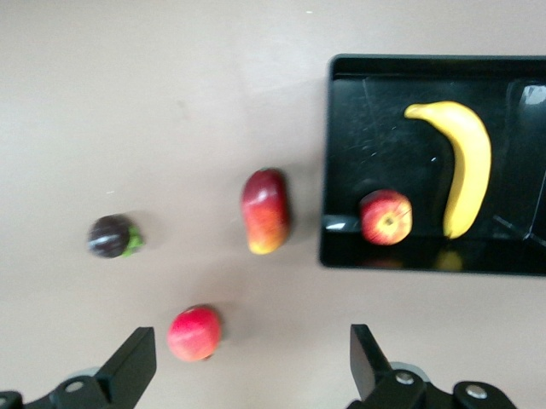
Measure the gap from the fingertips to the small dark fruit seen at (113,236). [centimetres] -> It measures 37.8 cm.
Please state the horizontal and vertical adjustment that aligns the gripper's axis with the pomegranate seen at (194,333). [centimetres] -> You'd move 11.1 cm left and 15.4 cm down.
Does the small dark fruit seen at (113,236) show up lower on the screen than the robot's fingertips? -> No.
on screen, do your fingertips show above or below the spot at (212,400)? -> In the frame, the fingertips are above the spot at (212,400).
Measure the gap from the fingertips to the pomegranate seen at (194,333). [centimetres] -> It measures 37.0 cm.
